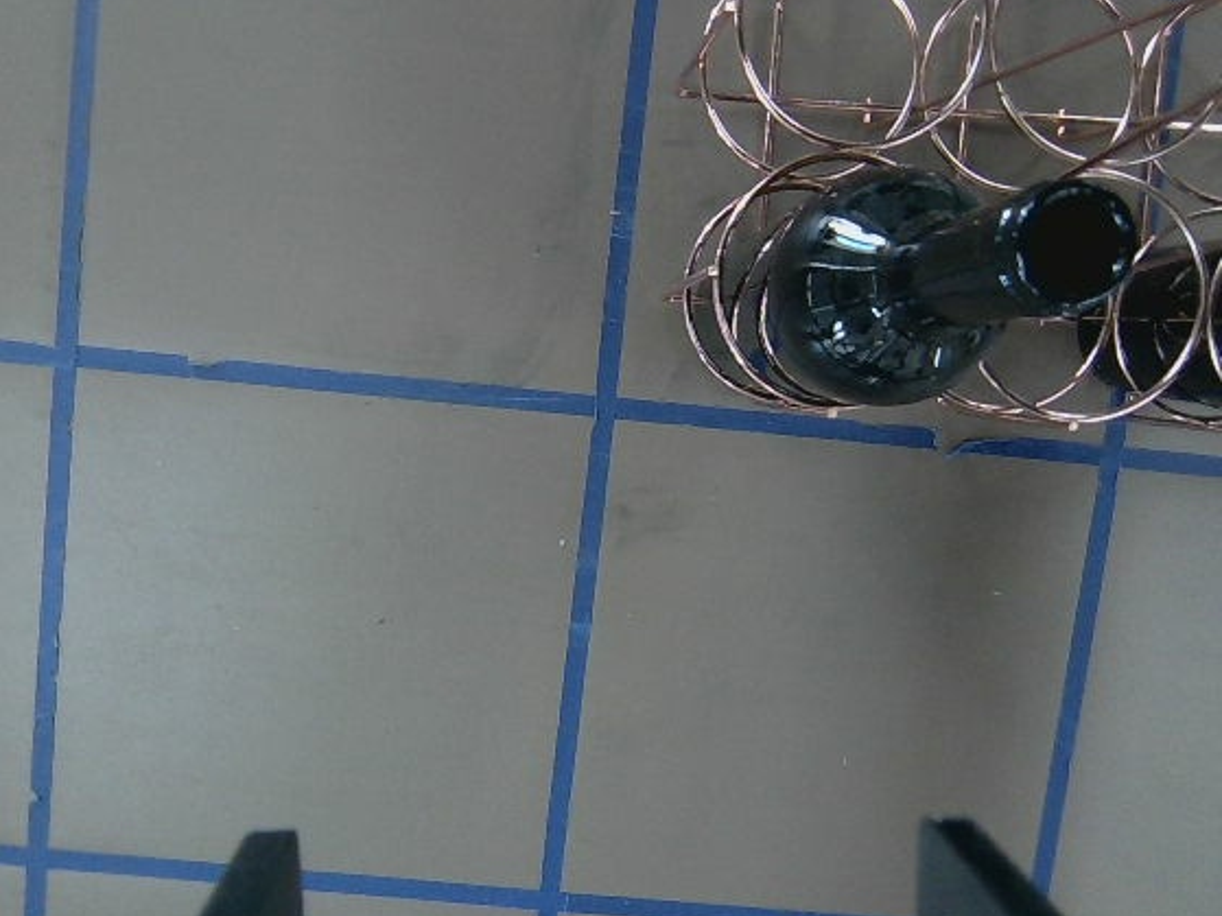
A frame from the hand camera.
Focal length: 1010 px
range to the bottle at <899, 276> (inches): 10.6
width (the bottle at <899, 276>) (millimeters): 59
